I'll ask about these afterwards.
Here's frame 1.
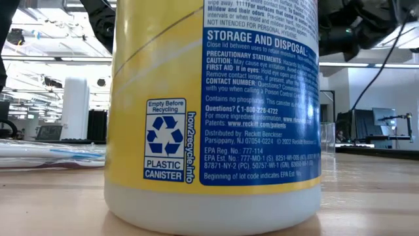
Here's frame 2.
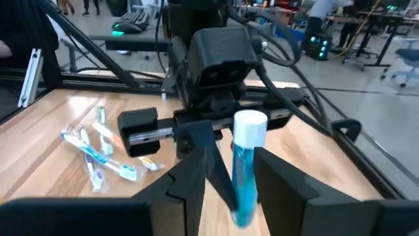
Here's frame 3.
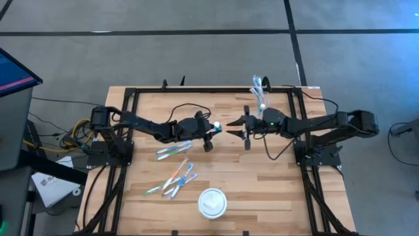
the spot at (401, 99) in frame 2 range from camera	294.9 centimeters
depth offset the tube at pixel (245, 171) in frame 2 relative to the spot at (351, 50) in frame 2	-427.0 centimeters
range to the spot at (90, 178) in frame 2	33.6 centimeters
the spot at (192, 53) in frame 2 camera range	17.4 centimeters
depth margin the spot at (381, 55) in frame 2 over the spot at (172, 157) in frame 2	368.5 centimeters
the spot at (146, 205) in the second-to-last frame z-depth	3.5 centimeters
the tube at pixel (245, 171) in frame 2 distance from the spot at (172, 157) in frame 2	26.7 centimeters
